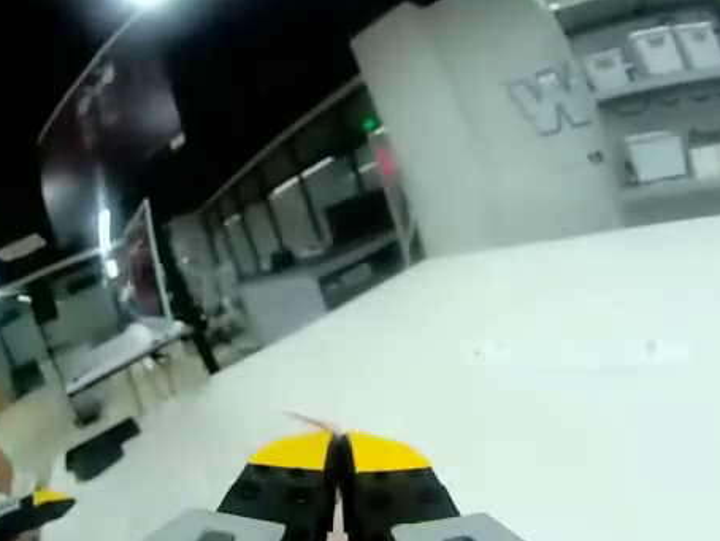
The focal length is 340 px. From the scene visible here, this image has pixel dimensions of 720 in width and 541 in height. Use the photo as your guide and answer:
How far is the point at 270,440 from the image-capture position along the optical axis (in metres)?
0.355

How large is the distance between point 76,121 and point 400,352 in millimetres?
839

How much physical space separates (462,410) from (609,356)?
0.180m

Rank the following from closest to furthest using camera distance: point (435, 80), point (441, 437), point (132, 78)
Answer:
1. point (441, 437)
2. point (132, 78)
3. point (435, 80)

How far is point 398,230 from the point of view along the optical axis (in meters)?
2.835

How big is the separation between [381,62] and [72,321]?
13.535ft

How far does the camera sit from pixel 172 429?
428mm

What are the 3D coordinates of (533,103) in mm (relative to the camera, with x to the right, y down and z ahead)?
(1356, -1267, 2104)

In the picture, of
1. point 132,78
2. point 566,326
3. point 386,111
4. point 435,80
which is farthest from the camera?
point 386,111

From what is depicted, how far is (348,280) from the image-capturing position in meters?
2.434

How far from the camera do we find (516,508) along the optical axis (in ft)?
0.563

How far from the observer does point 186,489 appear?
10.90 inches

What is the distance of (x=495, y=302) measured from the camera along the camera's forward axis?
22.36 inches

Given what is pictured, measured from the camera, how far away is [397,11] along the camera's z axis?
226.7cm

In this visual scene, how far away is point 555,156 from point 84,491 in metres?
2.883

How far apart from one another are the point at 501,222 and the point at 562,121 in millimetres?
977

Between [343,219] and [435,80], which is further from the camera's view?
[343,219]

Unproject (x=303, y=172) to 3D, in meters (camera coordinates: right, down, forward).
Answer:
(-0.653, -1.172, 3.838)

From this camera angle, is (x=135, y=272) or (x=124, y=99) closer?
(x=124, y=99)

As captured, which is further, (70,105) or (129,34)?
(70,105)

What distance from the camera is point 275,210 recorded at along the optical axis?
428.1 cm

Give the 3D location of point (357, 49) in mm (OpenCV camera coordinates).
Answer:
(23, -2036, 2628)

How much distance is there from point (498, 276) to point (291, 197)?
368.5 centimetres
